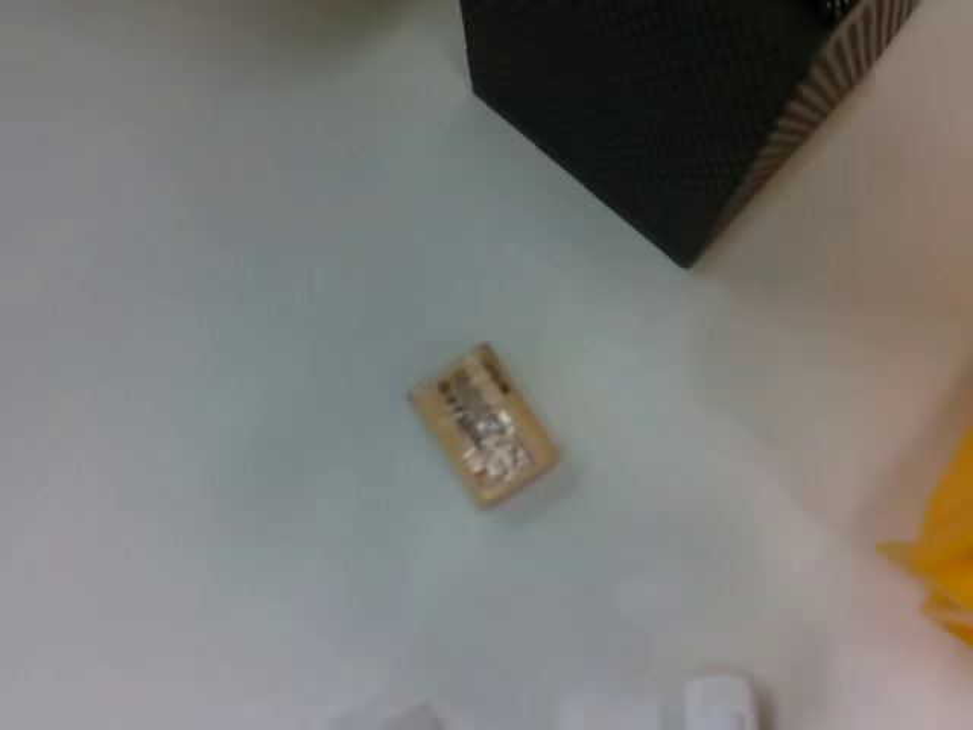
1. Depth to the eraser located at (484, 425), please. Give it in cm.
about 20.5 cm
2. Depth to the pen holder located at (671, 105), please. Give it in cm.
about 16.2 cm
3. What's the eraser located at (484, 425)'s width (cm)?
about 2.1 cm
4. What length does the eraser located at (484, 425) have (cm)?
about 3.2 cm
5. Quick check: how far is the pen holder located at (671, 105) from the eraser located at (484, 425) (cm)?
about 8.0 cm
